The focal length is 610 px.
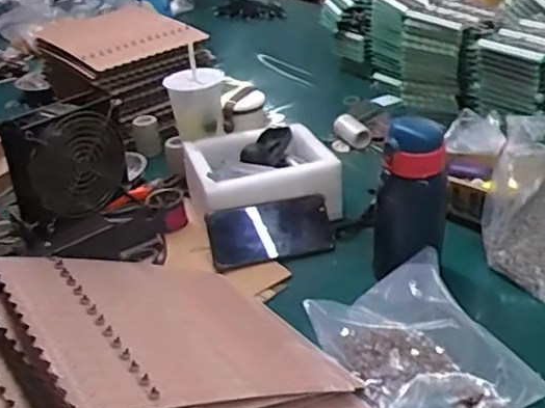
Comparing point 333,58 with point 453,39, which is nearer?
point 453,39

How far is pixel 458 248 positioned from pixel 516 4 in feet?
1.712

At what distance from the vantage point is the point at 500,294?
776 mm

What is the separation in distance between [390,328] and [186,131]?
0.470 m

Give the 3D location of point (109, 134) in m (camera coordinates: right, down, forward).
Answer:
(-0.173, -0.074, 0.644)

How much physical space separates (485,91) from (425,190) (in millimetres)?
339

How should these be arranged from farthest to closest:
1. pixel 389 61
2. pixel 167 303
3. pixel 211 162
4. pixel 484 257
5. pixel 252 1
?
pixel 252 1 → pixel 389 61 → pixel 211 162 → pixel 484 257 → pixel 167 303

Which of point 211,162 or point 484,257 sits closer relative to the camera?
point 484,257

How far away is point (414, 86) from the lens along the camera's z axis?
3.448 feet

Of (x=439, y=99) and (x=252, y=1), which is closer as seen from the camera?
(x=439, y=99)

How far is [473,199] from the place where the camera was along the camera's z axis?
82.7 centimetres

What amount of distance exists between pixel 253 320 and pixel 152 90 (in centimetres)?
56.7

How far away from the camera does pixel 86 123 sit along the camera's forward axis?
63.2cm

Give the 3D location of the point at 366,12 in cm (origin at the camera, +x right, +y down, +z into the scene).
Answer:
(20.5, -41.6, 132.6)

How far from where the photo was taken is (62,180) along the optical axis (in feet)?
2.055

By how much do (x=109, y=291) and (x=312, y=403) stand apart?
251 mm

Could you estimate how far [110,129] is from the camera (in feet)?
2.112

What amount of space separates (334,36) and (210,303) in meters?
0.792

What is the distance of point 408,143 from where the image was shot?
0.666m

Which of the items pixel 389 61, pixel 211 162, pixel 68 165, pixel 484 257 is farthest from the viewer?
pixel 389 61

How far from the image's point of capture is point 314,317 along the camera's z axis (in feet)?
2.285

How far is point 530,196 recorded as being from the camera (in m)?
0.797

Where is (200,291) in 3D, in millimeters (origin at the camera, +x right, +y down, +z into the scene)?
(-86, 104, 728)
